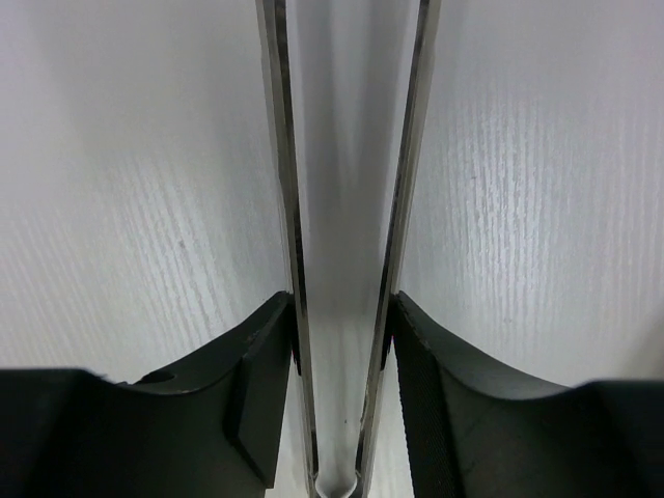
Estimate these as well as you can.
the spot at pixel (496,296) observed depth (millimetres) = 150
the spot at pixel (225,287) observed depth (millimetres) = 151
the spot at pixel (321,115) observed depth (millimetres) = 132
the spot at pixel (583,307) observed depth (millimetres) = 151
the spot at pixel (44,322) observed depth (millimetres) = 158
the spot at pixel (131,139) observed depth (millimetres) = 135
